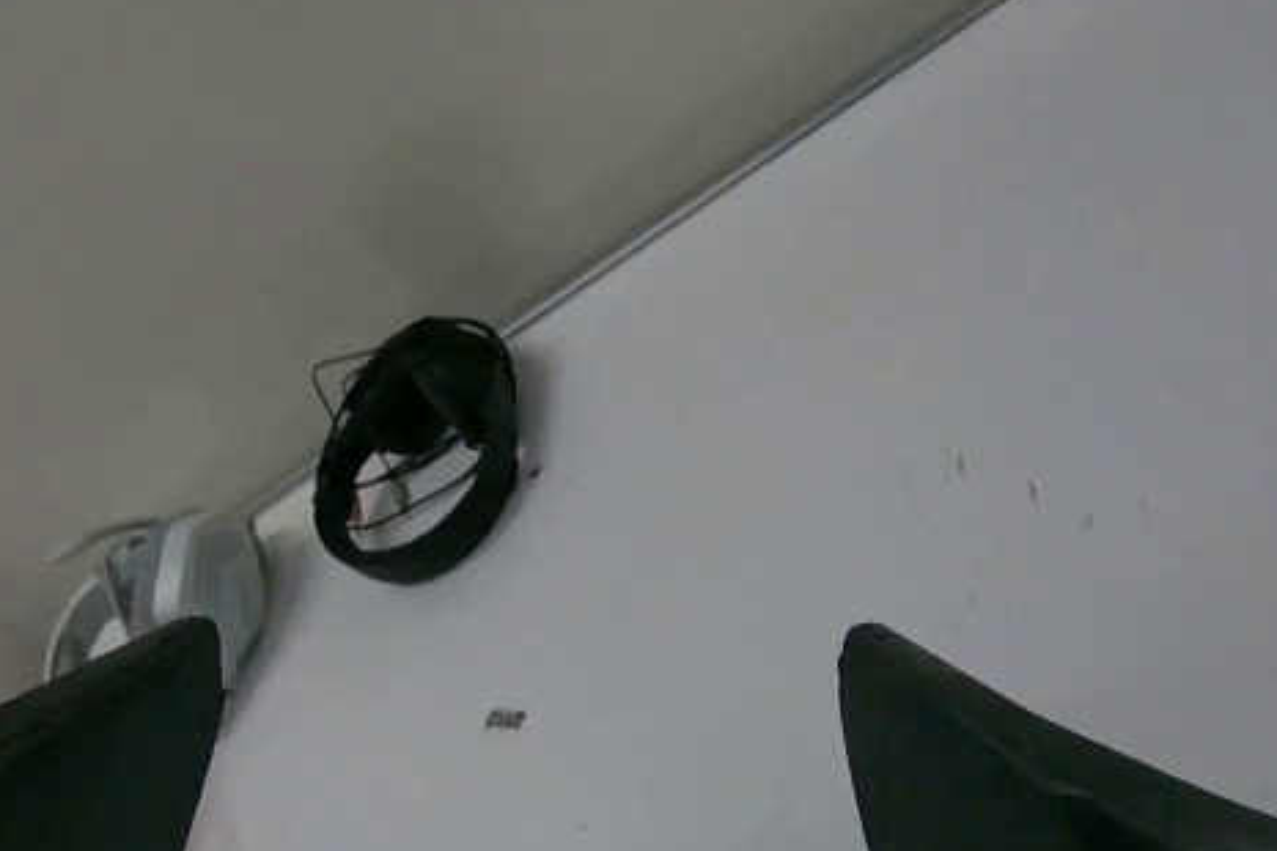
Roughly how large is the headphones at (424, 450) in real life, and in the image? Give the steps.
True size ≈ 17.4 cm
Edges: (381, 580), (468, 320)
Apparent size = √((468 - 381)² + (580 - 320)²) = 274 px
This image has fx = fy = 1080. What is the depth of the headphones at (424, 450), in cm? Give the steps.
Distance = focal length × true size / apparent size = 1080 × 17.4 / 274 = 68.6 cm
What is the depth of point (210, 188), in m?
0.717
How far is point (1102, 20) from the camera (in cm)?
54.7
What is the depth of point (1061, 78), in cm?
54.4
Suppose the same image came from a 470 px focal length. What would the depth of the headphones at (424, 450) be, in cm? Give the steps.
Distance = focal length × true size / apparent size = 470 × 17.4 / 274 = 29.8 cm
